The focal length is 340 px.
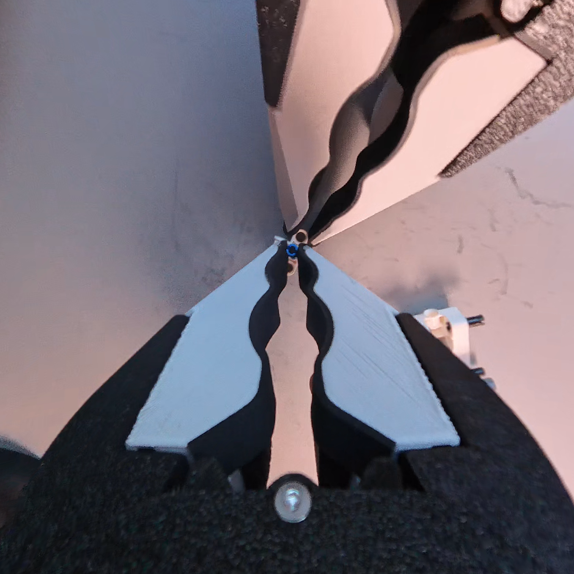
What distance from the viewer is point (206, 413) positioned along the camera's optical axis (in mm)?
70

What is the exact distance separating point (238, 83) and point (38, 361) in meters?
0.178

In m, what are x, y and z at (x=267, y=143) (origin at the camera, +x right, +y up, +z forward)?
(-0.008, 0.068, 0.161)

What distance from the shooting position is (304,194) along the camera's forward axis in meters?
0.131

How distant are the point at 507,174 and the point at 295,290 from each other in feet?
0.372

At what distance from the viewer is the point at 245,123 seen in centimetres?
16.0

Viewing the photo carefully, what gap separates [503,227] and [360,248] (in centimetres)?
6.8

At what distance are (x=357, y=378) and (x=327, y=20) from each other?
8.8 centimetres

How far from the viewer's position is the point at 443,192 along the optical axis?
158mm

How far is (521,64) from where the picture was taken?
0.085 metres

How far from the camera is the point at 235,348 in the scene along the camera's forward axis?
0.085 m

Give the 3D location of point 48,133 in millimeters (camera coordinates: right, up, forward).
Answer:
(-115, 74, 168)

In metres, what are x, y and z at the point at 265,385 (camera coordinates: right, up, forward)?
(-0.005, -0.022, 0.076)

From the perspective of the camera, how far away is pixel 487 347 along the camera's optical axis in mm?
169

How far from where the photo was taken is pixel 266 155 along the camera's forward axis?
162 mm

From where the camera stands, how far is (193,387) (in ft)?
0.247
